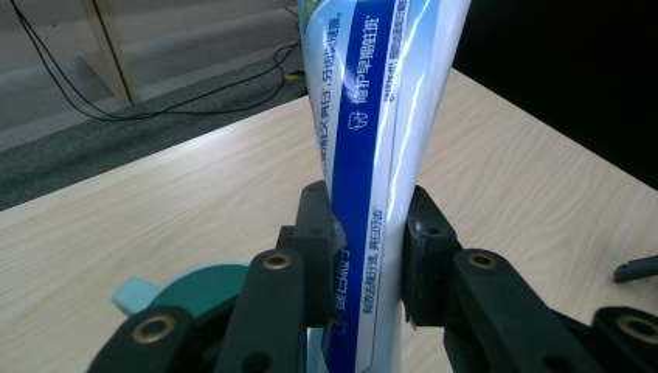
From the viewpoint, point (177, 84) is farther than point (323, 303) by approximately 148.6 cm.
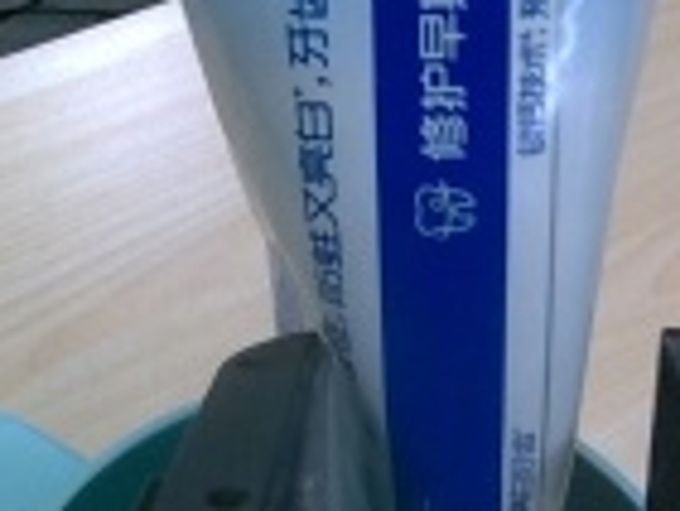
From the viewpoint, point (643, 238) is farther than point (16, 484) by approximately 16.1 cm.
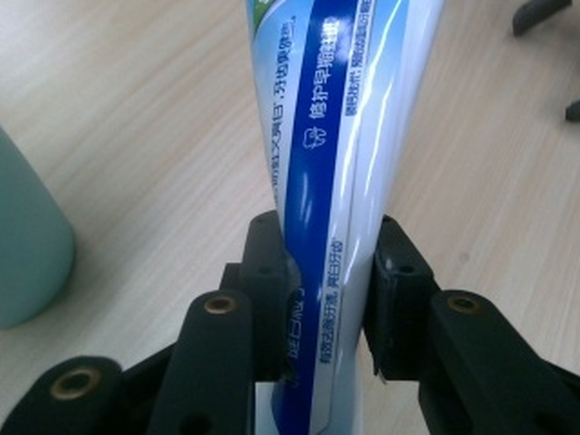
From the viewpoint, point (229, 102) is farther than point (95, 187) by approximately 3.4 cm.
